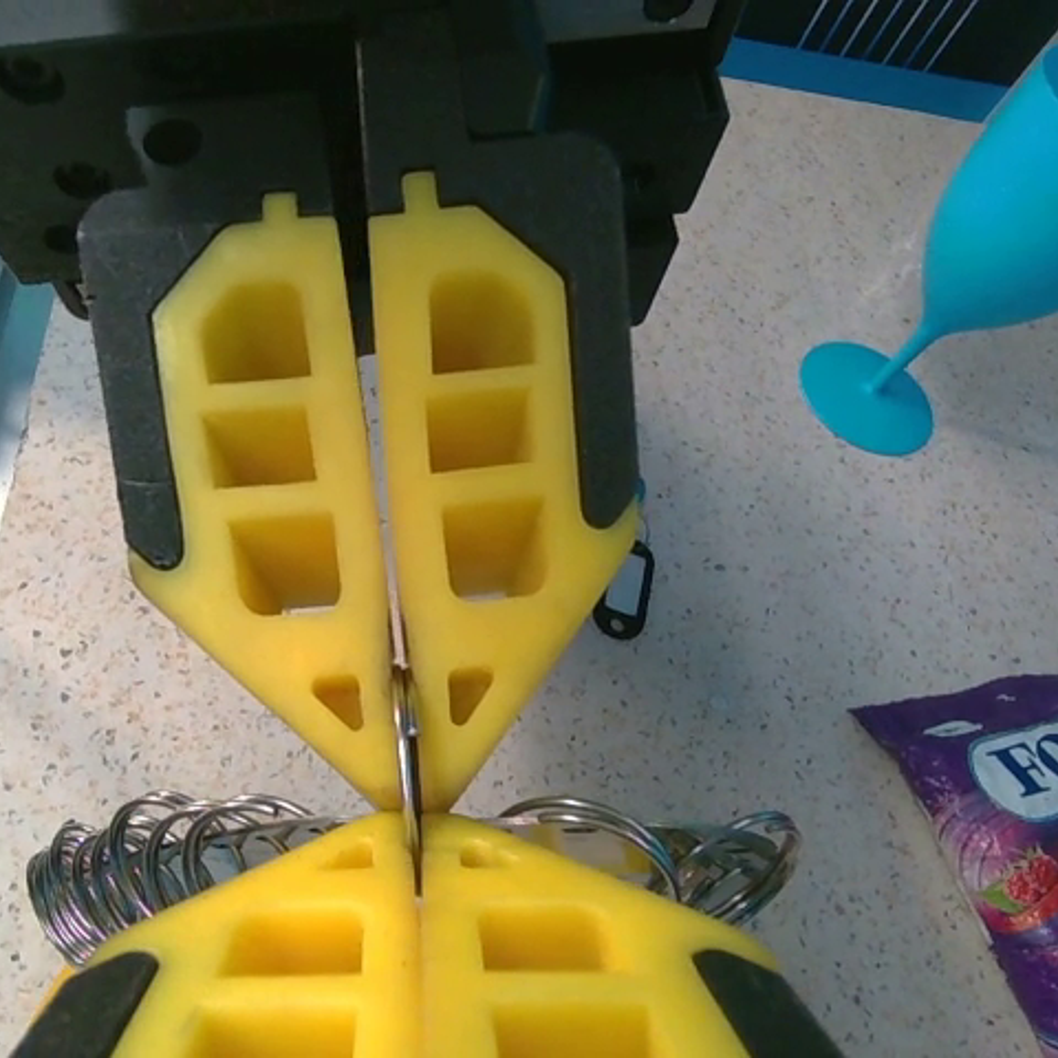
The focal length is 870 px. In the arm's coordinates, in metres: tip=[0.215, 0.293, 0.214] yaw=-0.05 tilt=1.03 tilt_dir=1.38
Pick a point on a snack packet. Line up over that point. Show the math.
Snack packet: at (1006, 759)
Where the gripper would land: (278, 996)
Offset right in the picture ≈ 0.268 m
Offset up in the picture ≈ 0.080 m
Picture right, in the arm's axes = (cos(yaw), sin(yaw)) = (cos(-0.05), sin(-0.05)) = (0.999, -0.050)
Picture up, in the arm's axes = (-sin(yaw), cos(yaw)) = (0.050, 0.999)
Move = offset right × picture right + offset up × picture up = 0.268 × (0.999, -0.050) + 0.080 × (0.050, 0.999) = (0.272, 0.067) m
New position = tip + move = (0.215, 0.293) + (0.272, 0.067) = (0.487, 0.360) m
Distance to move = √(0.272² + 0.067²) = 0.280 m
Lined up already (within 0.02 m)? 0.280 ≥ 0.02, so no
